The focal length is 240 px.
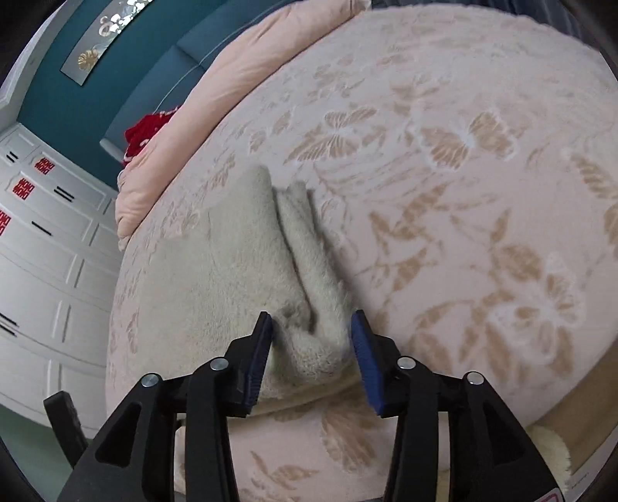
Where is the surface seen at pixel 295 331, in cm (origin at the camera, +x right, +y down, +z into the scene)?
(-0.9, 4.1, 13.4)

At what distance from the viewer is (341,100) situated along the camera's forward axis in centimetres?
33.6

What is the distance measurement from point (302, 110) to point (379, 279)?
0.381 meters

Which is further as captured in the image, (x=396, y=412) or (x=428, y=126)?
(x=428, y=126)

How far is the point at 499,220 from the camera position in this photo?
0.131 meters

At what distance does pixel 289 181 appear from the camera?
30.1cm

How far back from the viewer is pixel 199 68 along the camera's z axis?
1137mm

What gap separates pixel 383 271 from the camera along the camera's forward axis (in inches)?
6.83

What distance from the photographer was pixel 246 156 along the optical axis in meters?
0.439

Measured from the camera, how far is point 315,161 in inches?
11.35

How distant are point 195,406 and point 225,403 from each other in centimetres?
1.1

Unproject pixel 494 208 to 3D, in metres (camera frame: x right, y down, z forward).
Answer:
(0.136, -0.038, 0.136)

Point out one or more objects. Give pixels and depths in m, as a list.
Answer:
- peach quilt (231,80): 0.749 m
- sweater (240,270): 0.181 m

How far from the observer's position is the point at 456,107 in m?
0.194

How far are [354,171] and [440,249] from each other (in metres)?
0.131

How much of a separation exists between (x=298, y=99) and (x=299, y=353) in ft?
1.680

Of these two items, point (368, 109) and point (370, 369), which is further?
point (368, 109)

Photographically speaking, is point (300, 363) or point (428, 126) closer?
point (300, 363)
